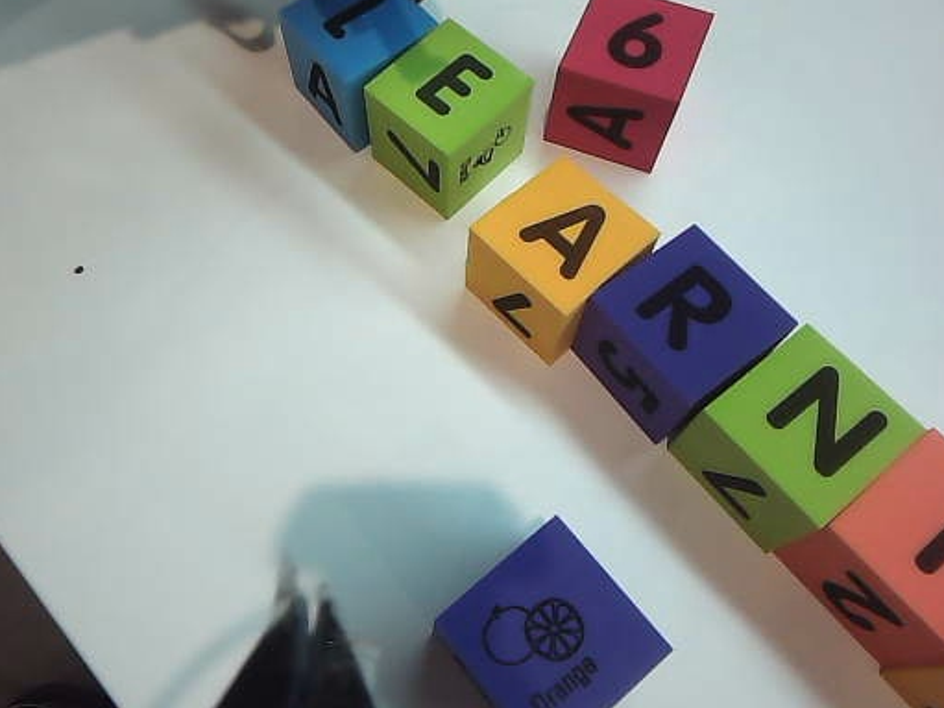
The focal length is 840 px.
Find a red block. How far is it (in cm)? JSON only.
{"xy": [630, 74], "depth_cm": 34.2}
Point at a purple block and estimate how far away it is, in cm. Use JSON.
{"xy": [551, 636], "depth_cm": 25.5}
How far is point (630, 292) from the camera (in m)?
0.301
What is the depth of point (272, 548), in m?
0.320
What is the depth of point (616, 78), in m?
0.341
